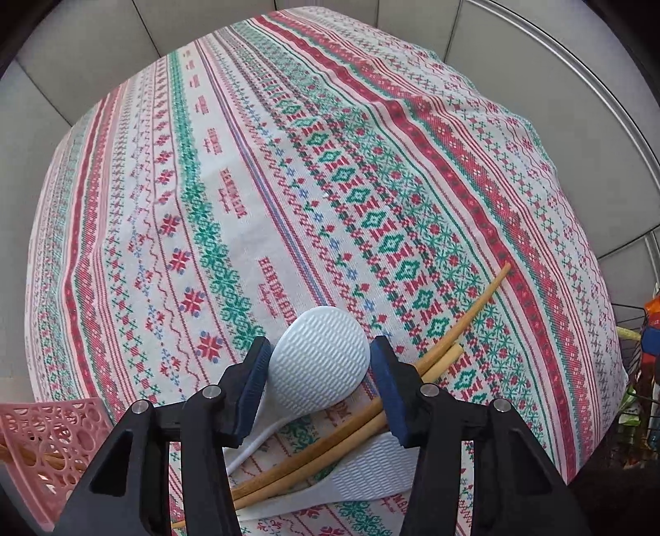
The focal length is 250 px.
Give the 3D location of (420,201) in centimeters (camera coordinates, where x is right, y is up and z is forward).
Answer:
(6.1, 4.8, 14.6)

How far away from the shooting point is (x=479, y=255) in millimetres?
137

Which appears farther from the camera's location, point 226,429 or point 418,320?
point 418,320

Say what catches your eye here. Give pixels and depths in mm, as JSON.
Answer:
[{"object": "white ribbed plastic rice paddle", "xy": [319, 363], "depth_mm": 107}, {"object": "long wooden chopsticks", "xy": [462, 324], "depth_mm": 125}]

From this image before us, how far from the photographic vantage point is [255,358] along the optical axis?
3.90 inches

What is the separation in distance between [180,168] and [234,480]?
227mm

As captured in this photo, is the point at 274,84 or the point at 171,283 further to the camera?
the point at 274,84

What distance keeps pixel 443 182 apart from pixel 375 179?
4.8 centimetres

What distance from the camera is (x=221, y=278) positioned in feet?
0.456

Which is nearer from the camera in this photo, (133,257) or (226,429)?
(226,429)

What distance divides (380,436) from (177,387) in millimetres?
120

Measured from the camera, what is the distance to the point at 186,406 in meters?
0.066

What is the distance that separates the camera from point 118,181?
6.78 inches

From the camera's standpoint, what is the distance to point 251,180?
0.153 m

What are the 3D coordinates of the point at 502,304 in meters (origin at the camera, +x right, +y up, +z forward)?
(0.113, -0.017, 0.130)

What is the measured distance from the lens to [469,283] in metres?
0.133

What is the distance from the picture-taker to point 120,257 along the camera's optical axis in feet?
0.475

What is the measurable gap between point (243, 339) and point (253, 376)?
1.73 inches
